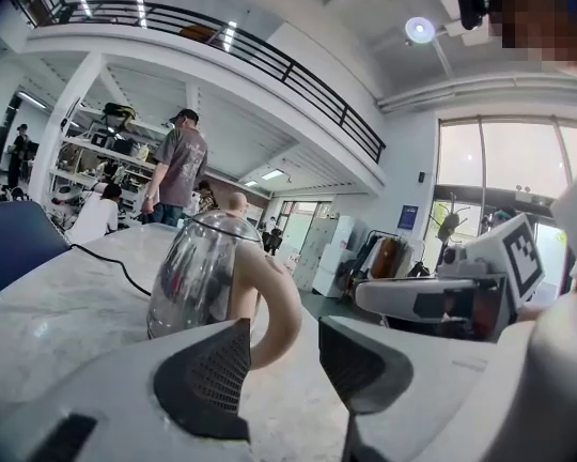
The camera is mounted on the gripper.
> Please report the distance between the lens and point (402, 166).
2922 millimetres
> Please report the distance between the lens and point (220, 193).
5956 millimetres
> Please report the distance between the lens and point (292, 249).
4917 millimetres
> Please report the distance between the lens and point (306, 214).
5293 millimetres
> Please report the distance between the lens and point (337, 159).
2550 millimetres
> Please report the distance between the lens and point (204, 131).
3383 millimetres
